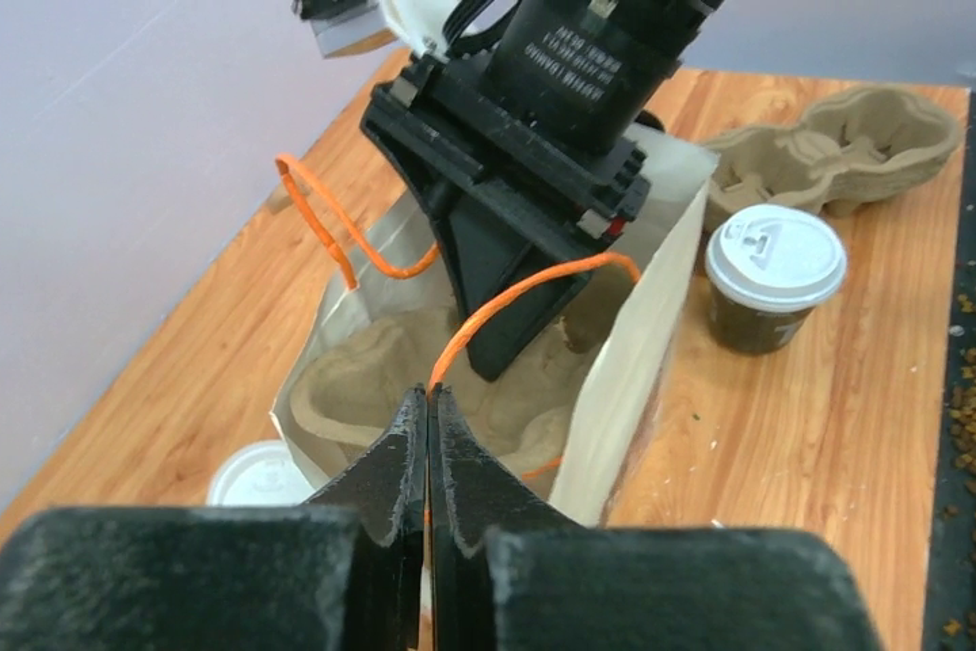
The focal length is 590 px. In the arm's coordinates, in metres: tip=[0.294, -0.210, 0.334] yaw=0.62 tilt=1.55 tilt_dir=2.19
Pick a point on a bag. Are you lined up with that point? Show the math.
Bag: at (553, 440)
Going straight down, the gripper lands at: (551, 637)
Offset right in the picture ~ 0.027 m
Offset up in the picture ~ 0.022 m
Picture right, in the arm's axes = (cos(yaw), sin(yaw)) = (cos(0.62), sin(0.62)) = (0.814, 0.581)
Picture up, in the arm's axes = (-sin(yaw), cos(yaw)) = (-0.581, 0.814)
Move = offset right * picture right + offset up * picture up = 0.027 * (0.814, 0.581) + 0.022 * (-0.581, 0.814) = (0.009, 0.034) m
New position = tip + move = (0.294, -0.210) + (0.009, 0.034) = (0.303, -0.176) m
Distance to move = sqrt(0.009**2 + 0.034**2) = 0.035 m
Lined up (within 0.02 m)? 0.035 >= 0.02, so no
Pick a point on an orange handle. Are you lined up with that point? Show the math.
Orange handle: at (397, 271)
Going straight down, the gripper lands at: (551, 637)
Offset right in the picture ~ -0.028 m
Offset up in the picture ~ 0.099 m
Picture right, in the arm's axes = (cos(yaw), sin(yaw)) = (cos(0.62), sin(0.62)) = (0.814, 0.581)
Picture up, in the arm's axes = (-sin(yaw), cos(yaw)) = (-0.581, 0.814)
Move = offset right * picture right + offset up * picture up = -0.028 * (0.814, 0.581) + 0.099 * (-0.581, 0.814) = (-0.080, 0.064) m
New position = tip + move = (0.294, -0.210) + (-0.080, 0.064) = (0.214, -0.146) m
Distance to move = sqrt((-0.080)**2 + 0.064**2) = 0.102 m
Lined up (within 0.02 m)? 0.102 >= 0.02, so no
